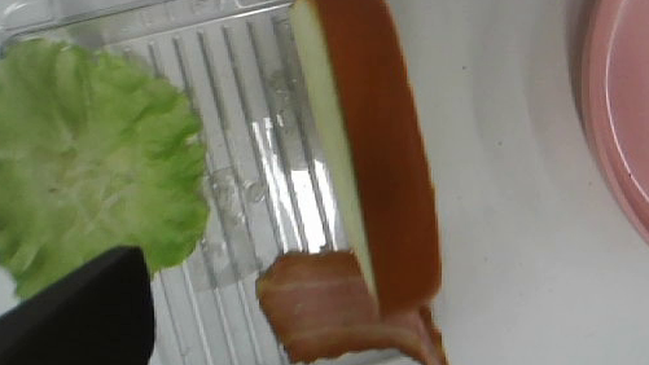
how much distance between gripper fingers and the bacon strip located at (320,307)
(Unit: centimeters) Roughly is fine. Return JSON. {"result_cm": 18}
